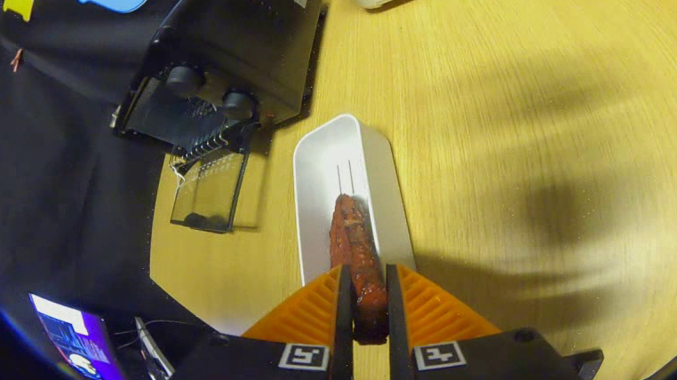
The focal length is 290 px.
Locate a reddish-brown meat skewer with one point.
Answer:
[354,251]

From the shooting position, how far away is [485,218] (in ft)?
0.593

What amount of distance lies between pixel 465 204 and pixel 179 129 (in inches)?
19.77

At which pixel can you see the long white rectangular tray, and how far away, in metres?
(316, 175), 0.260 metres

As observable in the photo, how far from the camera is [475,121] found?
0.639 feet

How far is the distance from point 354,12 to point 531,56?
0.827 feet

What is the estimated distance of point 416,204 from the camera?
8.62 inches

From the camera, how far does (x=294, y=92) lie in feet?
1.000

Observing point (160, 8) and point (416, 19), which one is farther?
point (160, 8)

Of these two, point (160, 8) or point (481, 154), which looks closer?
point (481, 154)

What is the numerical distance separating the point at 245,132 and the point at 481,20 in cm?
31.0

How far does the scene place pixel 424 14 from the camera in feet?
0.792

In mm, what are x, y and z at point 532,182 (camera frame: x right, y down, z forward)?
(127, -2, 162)

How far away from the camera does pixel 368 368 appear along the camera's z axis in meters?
0.207

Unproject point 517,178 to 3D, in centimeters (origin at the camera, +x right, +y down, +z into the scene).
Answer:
(11.9, -0.6, 16.9)

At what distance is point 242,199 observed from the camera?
389 mm

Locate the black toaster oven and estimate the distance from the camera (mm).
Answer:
(233, 43), 239 mm

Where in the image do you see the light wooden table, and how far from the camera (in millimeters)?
[544,87], 159 millimeters

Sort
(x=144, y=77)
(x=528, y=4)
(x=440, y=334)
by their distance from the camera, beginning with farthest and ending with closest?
(x=144, y=77), (x=528, y=4), (x=440, y=334)

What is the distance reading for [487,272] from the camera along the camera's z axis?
17.3 centimetres

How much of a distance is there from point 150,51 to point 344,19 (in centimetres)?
25.5
